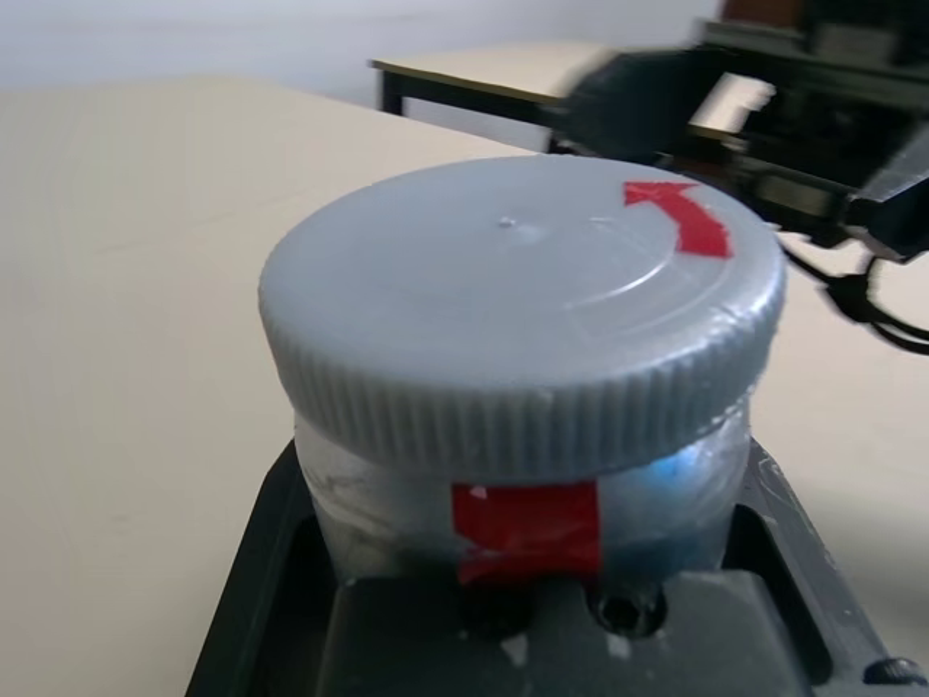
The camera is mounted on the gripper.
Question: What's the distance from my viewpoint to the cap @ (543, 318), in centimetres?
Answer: Approximately 5.6cm

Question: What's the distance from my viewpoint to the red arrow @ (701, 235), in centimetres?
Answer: Approximately 6.8cm

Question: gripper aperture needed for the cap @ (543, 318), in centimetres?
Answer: Approximately 5.5cm

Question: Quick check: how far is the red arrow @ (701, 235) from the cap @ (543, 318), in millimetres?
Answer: Approximately 26mm

